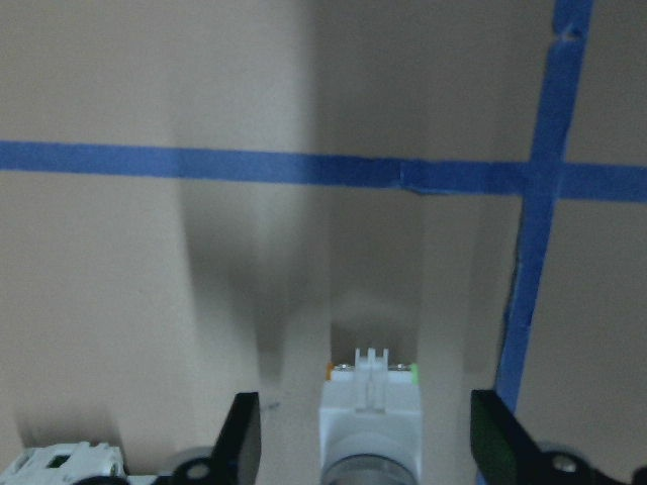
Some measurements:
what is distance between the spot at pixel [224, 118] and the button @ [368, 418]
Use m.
0.099

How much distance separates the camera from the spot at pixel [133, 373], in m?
0.178

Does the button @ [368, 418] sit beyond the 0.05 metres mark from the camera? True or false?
true

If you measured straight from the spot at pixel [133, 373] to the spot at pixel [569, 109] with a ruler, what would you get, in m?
0.175

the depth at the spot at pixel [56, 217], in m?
0.161

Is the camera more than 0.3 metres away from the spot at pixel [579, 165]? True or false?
false

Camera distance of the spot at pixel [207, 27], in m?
0.137

